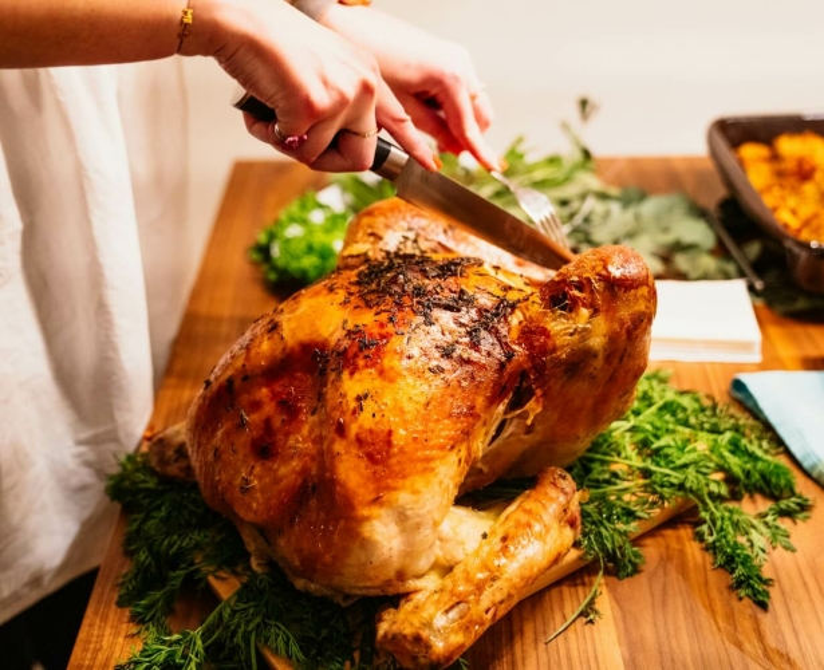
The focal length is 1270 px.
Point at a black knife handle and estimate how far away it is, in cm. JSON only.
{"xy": [271, 115], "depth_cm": 96.0}
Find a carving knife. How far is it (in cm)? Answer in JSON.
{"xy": [448, 201], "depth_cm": 105.0}
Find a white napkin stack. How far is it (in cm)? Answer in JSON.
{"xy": [705, 323], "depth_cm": 122.8}
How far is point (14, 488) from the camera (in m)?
1.07
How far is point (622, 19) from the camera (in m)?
1.82
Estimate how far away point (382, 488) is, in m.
0.86
